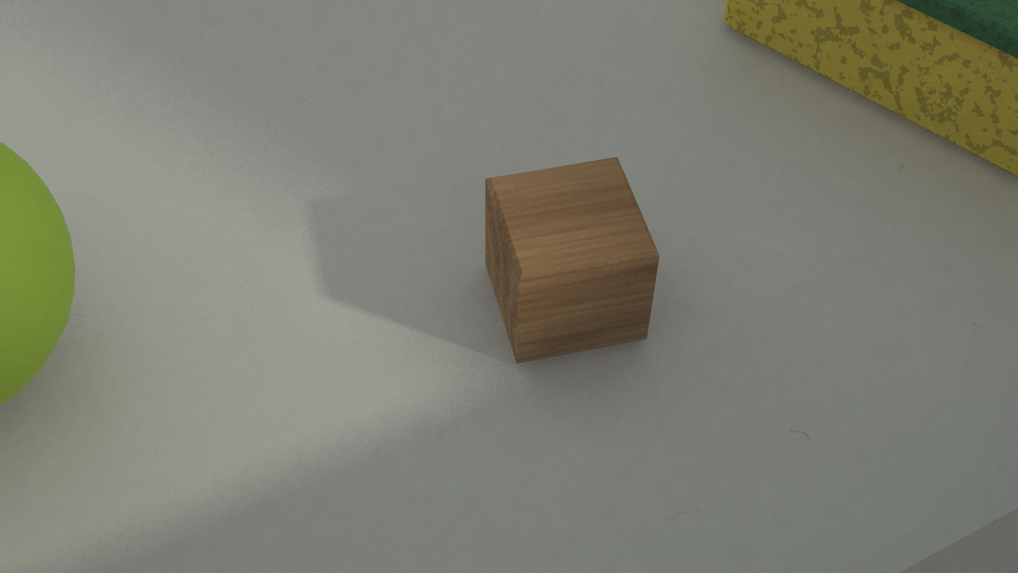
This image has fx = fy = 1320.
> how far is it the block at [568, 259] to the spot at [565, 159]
I get 62 millimeters.
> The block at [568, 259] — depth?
It's roughly 250 millimeters from the lens.
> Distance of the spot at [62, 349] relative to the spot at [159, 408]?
It's about 26 millimeters.
